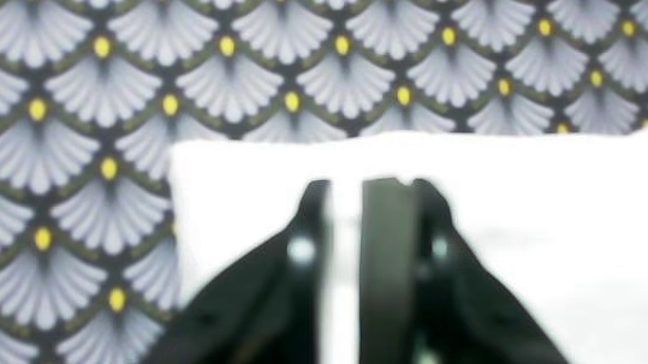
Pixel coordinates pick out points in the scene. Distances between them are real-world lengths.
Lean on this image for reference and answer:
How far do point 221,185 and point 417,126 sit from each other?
70 mm

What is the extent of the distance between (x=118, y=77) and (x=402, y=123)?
92mm

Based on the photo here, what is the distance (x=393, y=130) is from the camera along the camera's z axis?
0.735 ft

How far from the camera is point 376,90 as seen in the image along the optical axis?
0.746 feet

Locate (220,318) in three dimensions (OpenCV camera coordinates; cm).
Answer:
(-1.3, 1.8, 8.5)

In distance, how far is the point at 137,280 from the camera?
7.67 inches

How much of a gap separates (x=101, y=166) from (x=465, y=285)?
145mm

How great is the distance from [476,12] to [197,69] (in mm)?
102

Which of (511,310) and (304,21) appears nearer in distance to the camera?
(511,310)

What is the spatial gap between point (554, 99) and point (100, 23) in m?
0.157

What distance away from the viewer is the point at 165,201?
204 mm

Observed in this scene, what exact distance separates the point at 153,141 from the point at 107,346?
0.210ft

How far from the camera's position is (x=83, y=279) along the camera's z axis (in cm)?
19.2

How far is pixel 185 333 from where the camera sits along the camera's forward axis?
0.270 feet

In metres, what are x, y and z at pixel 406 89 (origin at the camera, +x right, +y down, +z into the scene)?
(0.029, -0.031, 0.229)

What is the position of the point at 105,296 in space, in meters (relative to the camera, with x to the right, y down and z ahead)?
(-0.064, 0.034, 0.192)

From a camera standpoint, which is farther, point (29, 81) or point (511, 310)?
point (29, 81)

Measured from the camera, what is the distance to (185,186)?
0.205 m

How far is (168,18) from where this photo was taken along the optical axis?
0.729 feet

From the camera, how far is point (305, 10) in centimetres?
23.2
